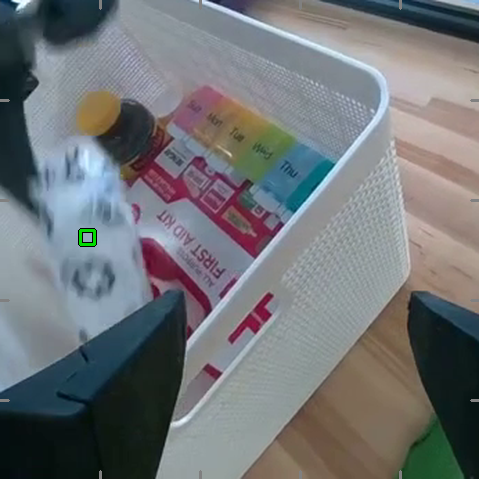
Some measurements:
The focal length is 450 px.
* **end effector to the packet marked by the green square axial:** 14.1 cm
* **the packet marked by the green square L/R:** left
